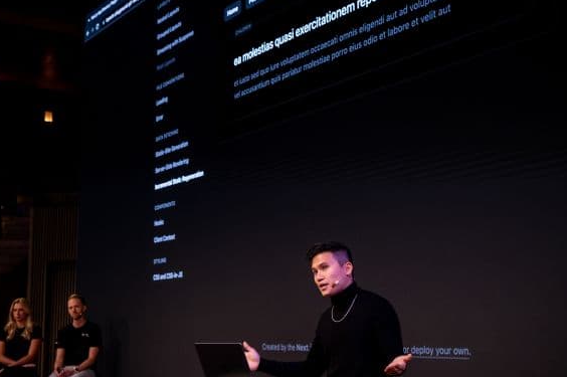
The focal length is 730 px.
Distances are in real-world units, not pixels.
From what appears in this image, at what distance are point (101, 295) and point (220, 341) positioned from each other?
197cm

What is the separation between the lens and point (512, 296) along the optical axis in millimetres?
3397

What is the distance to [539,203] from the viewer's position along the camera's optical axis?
10.9 feet

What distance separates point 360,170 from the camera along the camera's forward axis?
167 inches

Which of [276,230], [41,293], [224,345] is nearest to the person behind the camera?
[224,345]

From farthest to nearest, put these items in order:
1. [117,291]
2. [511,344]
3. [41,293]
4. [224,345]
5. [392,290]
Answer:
[41,293] > [117,291] > [392,290] > [511,344] > [224,345]

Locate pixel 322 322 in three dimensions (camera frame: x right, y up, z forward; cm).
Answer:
(18, -61, 332)

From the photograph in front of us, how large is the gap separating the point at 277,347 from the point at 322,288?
1623 millimetres

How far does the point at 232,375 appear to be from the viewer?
284 cm

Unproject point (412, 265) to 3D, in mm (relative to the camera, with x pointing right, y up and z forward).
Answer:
(689, -413, 3894)

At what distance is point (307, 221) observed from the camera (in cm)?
456

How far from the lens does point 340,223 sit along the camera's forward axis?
14.2ft

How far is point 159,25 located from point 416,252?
3.36m

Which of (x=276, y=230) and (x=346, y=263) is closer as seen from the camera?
(x=346, y=263)

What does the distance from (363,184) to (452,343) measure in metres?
1.05

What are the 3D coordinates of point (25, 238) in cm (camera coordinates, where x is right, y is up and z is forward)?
(-426, -83, 1205)

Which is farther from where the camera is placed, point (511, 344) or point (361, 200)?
point (361, 200)

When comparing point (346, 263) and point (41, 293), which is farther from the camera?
point (41, 293)

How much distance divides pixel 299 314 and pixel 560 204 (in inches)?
73.8

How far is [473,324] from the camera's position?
355cm

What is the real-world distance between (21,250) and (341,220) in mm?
8710

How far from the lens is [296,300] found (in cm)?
459

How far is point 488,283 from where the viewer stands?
3.51m
